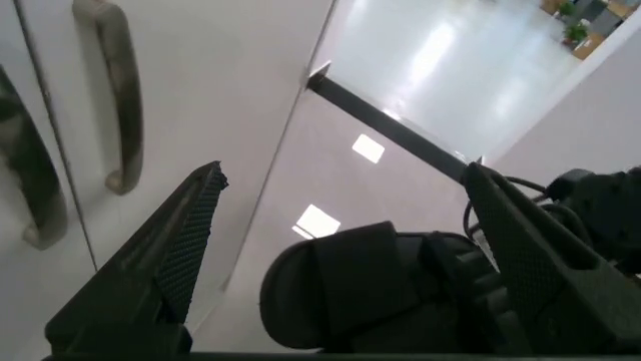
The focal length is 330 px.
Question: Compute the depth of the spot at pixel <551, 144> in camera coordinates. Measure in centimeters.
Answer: 99.1 cm

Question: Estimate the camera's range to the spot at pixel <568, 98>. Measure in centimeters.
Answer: 92.0 cm

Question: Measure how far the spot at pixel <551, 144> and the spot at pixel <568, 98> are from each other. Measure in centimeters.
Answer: 14.1 cm

